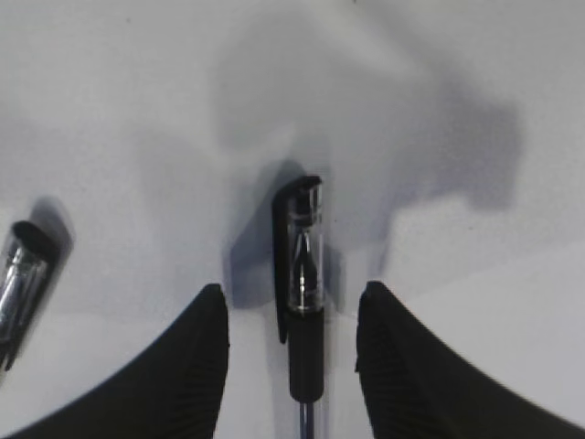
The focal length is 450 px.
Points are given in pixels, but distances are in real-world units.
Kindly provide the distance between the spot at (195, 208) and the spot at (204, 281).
2 centimetres
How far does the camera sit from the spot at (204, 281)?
13 centimetres
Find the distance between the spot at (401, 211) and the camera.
12 centimetres
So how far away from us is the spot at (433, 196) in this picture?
12 centimetres
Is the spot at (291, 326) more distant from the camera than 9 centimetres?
Yep
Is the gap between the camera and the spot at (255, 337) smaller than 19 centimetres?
Yep
